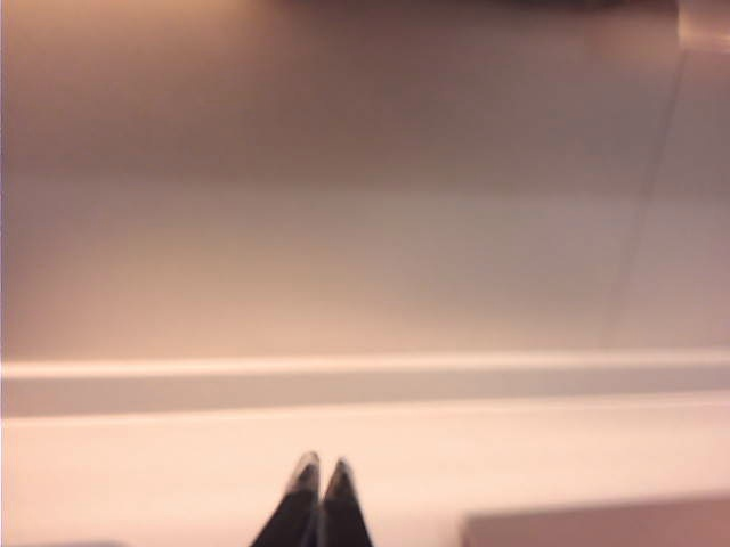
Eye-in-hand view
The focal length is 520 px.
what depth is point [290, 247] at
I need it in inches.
18.9 inches
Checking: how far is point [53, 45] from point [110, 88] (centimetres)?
4.8 centimetres
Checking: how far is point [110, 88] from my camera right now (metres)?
0.407 metres
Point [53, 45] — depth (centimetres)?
39.0 centimetres
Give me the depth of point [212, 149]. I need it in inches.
17.2 inches
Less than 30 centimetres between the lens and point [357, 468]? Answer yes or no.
No
